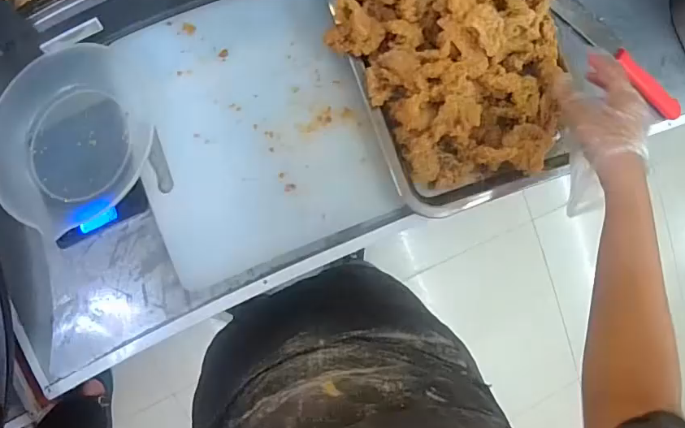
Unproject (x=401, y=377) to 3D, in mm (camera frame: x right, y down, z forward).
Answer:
(44, 125, 367)

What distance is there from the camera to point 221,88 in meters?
0.49

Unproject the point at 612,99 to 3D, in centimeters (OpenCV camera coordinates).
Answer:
(24.7, -11.9, 41.5)

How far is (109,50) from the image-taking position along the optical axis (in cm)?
46.6

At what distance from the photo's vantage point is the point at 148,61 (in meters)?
0.48

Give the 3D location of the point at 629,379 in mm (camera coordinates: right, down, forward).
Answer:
(233, 128, 342)

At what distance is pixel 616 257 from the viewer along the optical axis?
39.2 cm

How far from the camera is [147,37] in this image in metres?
0.48

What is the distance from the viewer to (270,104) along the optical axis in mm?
498

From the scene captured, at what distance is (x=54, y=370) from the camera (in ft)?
1.51

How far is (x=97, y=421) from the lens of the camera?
3.947 feet

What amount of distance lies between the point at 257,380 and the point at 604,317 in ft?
1.00

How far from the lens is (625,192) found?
1.310ft
